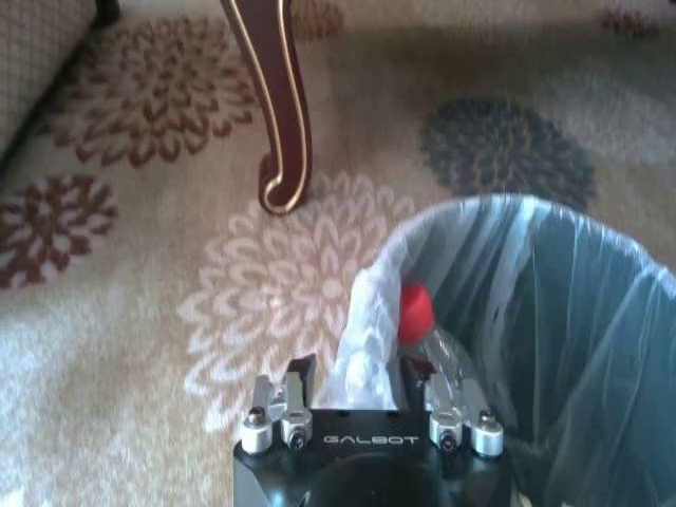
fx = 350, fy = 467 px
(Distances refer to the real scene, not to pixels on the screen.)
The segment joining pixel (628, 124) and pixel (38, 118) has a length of 1363 millimeters.
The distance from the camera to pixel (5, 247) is 549 millimeters.
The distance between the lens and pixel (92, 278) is 516 millimeters.
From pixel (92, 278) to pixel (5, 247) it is 171 millimeters.
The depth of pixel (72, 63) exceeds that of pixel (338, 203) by 245 millimeters.
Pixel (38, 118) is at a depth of 750 millimeters.
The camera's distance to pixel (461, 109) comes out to 826 millimeters.
